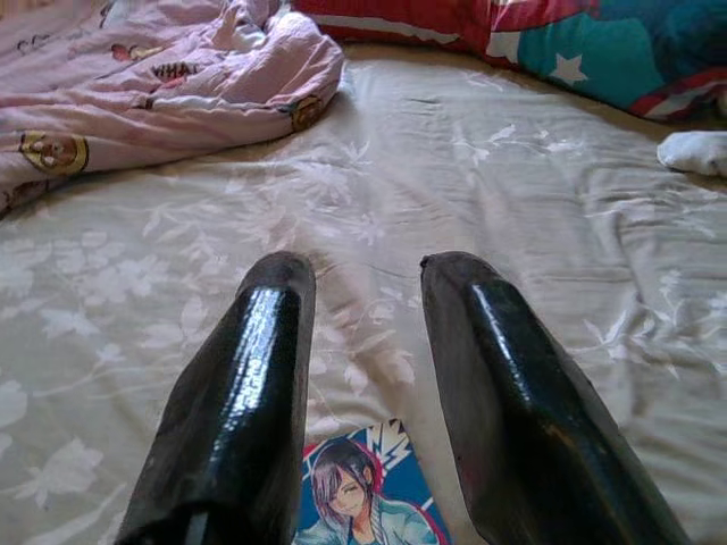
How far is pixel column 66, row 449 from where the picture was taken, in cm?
33.7 centimetres

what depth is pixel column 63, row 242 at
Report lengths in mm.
497 millimetres

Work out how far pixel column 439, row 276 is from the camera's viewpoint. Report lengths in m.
0.090 metres

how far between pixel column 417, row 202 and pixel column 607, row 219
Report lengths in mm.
245 millimetres

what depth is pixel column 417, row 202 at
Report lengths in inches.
22.6 inches

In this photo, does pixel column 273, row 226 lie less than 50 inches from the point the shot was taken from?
Yes

